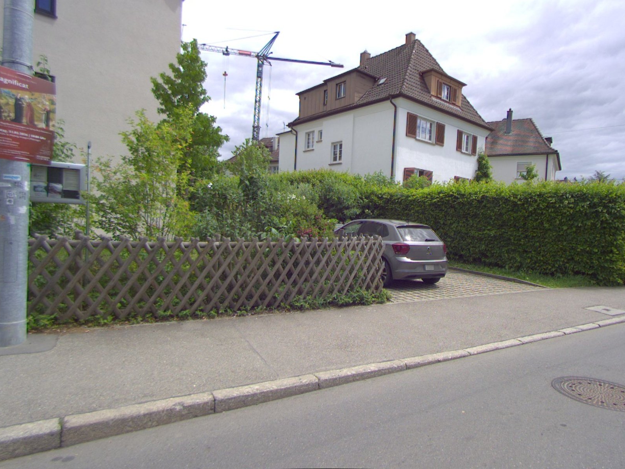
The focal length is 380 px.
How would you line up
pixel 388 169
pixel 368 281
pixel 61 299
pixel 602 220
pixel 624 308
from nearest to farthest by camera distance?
pixel 61 299 → pixel 368 281 → pixel 624 308 → pixel 602 220 → pixel 388 169

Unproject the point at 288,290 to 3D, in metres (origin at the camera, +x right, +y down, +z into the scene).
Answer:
(-0.38, 0.85, 6.05)

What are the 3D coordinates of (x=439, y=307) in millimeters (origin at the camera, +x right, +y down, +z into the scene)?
(2217, 1223, 6609)

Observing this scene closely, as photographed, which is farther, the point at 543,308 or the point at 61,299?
the point at 543,308

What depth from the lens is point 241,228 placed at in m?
5.83

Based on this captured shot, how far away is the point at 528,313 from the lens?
651cm

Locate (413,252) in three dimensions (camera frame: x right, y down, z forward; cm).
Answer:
(218, 36, 815)

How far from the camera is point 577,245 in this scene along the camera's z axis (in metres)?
10.4

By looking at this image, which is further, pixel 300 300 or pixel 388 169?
pixel 388 169

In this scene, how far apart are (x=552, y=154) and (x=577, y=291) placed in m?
29.7

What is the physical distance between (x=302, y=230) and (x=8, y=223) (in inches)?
153

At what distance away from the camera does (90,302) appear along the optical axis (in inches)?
187

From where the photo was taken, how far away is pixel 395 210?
49.4 ft

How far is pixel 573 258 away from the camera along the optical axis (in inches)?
412

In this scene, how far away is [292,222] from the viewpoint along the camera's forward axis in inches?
275

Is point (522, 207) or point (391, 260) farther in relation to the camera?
point (522, 207)

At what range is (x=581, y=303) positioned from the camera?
24.9 ft

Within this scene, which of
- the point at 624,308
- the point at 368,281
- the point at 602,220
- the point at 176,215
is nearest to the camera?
the point at 176,215

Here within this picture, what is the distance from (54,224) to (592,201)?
12.1 meters

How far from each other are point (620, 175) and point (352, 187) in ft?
30.3

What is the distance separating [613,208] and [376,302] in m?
7.85

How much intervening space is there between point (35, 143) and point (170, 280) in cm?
275

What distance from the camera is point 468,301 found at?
710 cm
